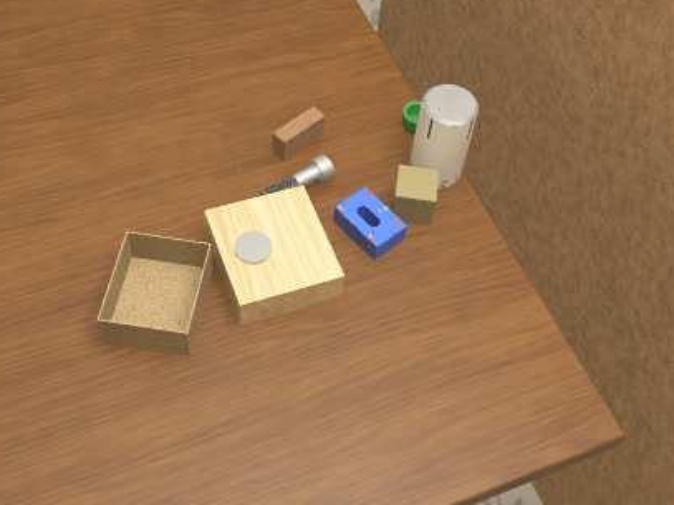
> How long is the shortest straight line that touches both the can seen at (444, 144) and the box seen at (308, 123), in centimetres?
11.6
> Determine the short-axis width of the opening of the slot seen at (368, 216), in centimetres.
1.6
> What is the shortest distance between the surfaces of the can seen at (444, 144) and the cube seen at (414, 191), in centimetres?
0.8
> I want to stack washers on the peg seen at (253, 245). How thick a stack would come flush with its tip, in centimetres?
0.7
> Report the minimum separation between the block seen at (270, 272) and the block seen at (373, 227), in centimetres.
2.8
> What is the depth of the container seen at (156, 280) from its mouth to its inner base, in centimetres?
4.8
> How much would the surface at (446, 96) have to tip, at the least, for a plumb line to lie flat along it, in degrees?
90
